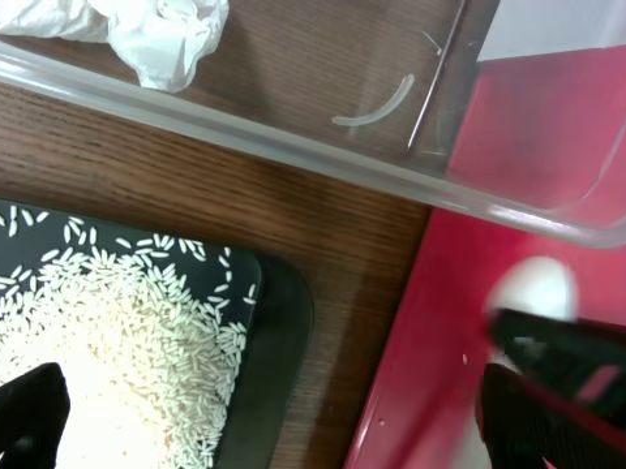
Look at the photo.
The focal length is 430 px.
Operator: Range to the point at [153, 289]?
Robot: 17 cm
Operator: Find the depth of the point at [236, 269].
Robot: 18 cm
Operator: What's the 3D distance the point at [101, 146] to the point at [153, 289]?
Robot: 6 cm
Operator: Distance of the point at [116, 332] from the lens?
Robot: 16 cm
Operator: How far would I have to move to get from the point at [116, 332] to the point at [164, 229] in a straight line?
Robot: 5 cm
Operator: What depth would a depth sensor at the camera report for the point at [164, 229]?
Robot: 17 cm
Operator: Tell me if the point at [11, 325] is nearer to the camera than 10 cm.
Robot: nope
